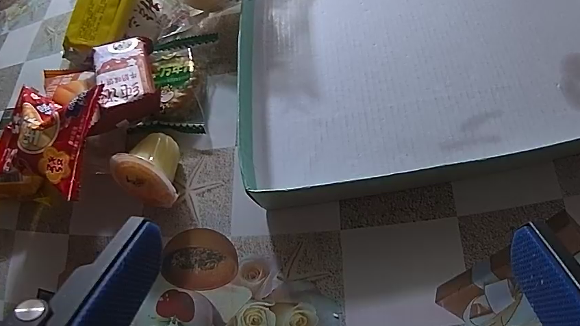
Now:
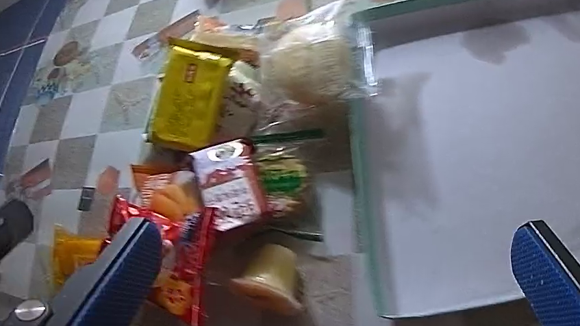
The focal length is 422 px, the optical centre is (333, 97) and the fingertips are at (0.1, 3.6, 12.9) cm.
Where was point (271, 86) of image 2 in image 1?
out of view
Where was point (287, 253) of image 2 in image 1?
[170, 142]
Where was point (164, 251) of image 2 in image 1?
[51, 124]
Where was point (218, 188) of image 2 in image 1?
[111, 74]
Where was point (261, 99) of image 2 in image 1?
[165, 12]
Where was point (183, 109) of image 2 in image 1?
[94, 16]
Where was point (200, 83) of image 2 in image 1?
out of view
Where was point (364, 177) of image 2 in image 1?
[248, 67]
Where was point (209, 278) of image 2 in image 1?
[95, 163]
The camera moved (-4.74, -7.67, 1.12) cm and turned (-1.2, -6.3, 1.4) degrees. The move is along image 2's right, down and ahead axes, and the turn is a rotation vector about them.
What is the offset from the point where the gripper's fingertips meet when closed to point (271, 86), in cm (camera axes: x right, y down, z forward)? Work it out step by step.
In image 1: out of view, so can't triangulate
Estimated depth: about 30.2 cm
Right of the camera = (x - centre x) * depth / focal length = (271 - 333) * 30.2 / 422 = -4.4 cm
Down from the camera = (y - centre y) * depth / focal length = (86 - 97) * 30.2 / 422 = -0.8 cm
From the fingertips = (right, down, depth) - fingertips = (-4.4, -0.8, 30.2) - (0.1, 3.6, 12.9) = (-4.5, -4.4, 17.3) cm
Between the fingers? no
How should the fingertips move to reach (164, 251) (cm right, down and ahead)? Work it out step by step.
In image 1: (51, 124)
Lens distortion: too large to triangulate
Estimated depth: about 22.0 cm
Right of the camera: about -9.8 cm
Down from the camera: about 9.0 cm
From the fingertips = (right, down, depth) - fingertips = (-9.8, 9.0, 22.0) - (0.1, 3.6, 12.9) = (-9.9, 5.4, 9.1) cm
Between the fingers? no
